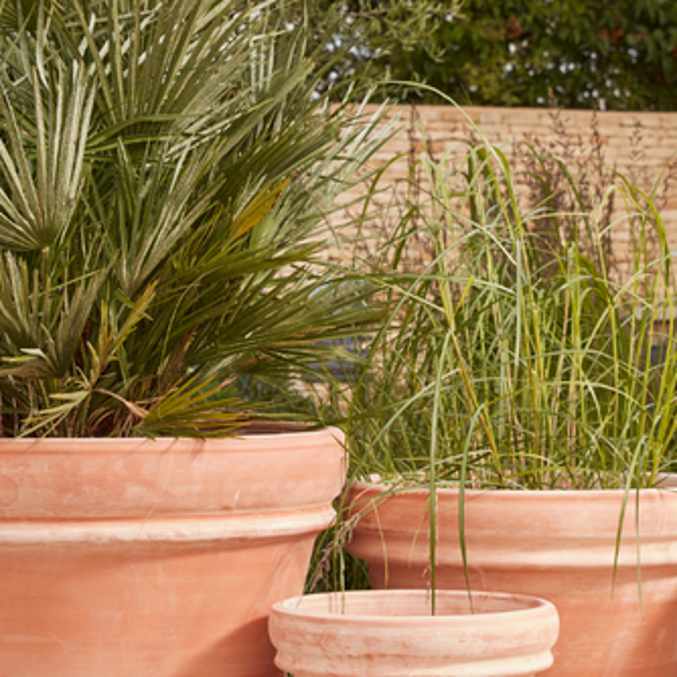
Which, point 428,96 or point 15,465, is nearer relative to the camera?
point 15,465

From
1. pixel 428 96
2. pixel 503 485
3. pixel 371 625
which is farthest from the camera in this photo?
pixel 428 96

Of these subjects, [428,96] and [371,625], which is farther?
[428,96]

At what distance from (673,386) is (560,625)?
45 centimetres

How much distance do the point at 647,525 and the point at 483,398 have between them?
1.36 feet

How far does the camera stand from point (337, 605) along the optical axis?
243 centimetres

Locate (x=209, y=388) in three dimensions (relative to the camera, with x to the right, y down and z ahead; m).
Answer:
(-0.20, 0.08, 2.39)

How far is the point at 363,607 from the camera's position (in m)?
2.47

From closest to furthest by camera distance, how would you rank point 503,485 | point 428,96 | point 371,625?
point 371,625
point 503,485
point 428,96

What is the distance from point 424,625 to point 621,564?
0.49m

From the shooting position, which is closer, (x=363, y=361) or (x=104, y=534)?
(x=104, y=534)

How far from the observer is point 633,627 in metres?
2.47

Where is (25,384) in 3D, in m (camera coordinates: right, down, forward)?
(-0.48, 0.07, 2.38)

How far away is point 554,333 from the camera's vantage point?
2806mm

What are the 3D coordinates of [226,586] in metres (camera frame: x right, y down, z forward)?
(-0.17, 0.38, 2.34)

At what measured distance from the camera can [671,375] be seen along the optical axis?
8.20 feet

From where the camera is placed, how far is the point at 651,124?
14.2m

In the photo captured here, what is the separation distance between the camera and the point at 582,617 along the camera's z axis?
245cm

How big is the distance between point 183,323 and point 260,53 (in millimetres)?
649

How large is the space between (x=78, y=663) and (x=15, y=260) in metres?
0.60

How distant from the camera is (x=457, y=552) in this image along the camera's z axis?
2477 millimetres

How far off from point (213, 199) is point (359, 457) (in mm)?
580

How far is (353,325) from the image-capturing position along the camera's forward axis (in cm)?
255
